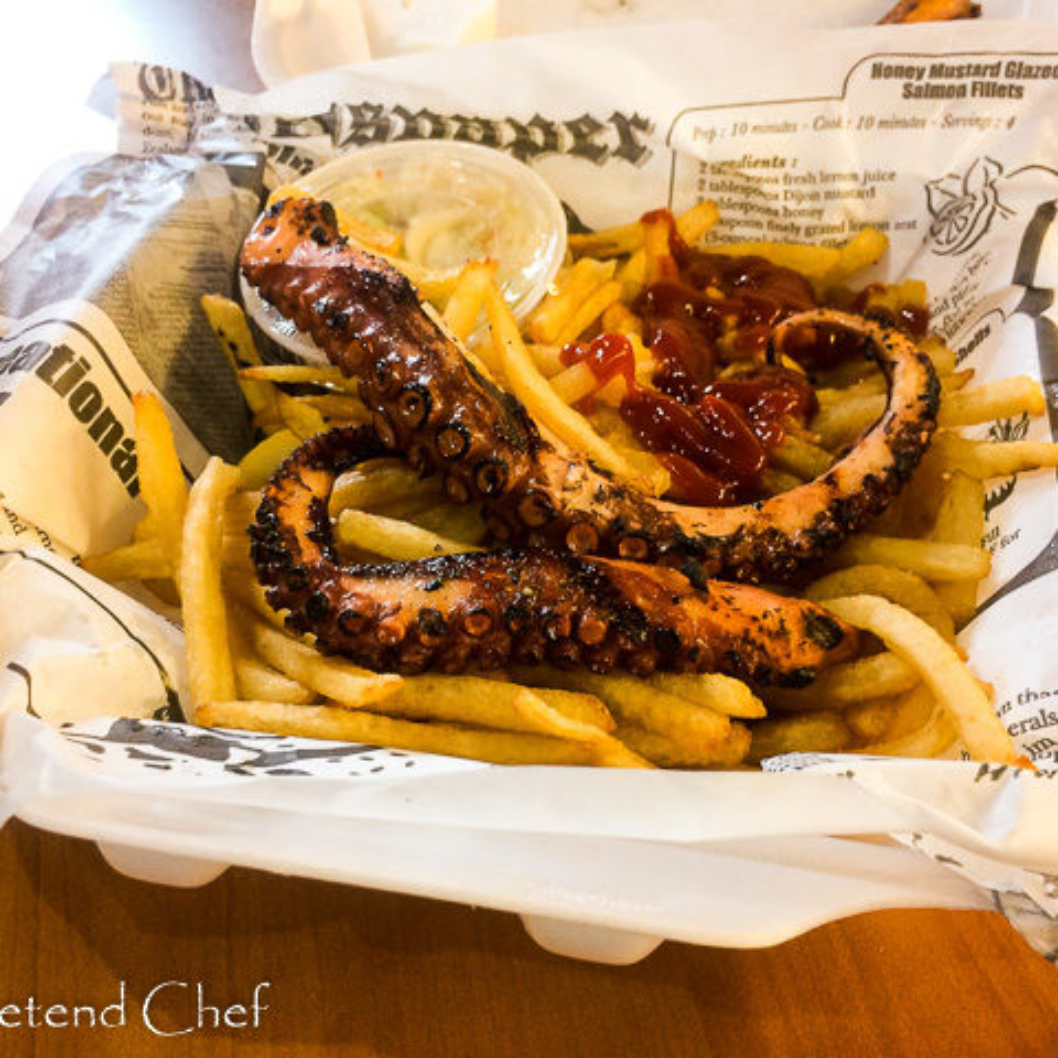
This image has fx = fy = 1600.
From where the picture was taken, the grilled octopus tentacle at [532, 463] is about 35.0 centimeters away.
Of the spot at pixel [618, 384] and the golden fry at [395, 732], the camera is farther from the spot at pixel [618, 384].
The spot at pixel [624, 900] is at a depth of 29.1 centimeters.
